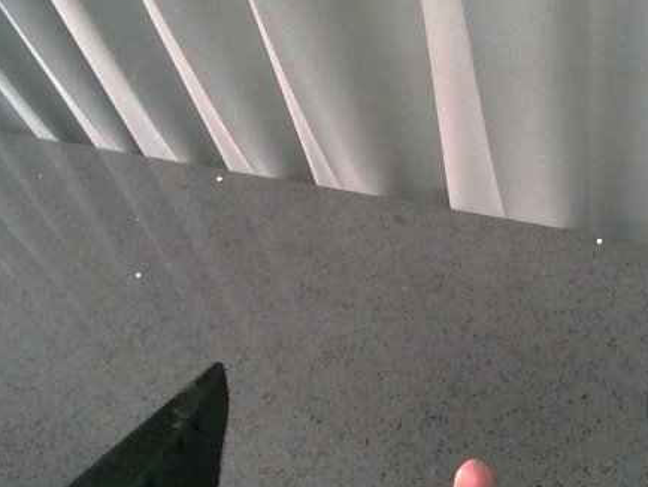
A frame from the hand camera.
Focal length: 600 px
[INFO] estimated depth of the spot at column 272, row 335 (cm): 47.8
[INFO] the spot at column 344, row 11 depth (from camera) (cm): 46.6
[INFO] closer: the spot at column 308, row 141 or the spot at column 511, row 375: spot at column 511, row 375
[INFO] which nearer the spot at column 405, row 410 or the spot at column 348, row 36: spot at column 405, row 410
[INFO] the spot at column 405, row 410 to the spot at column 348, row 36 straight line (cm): 29.4
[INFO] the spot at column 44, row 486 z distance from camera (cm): 43.5
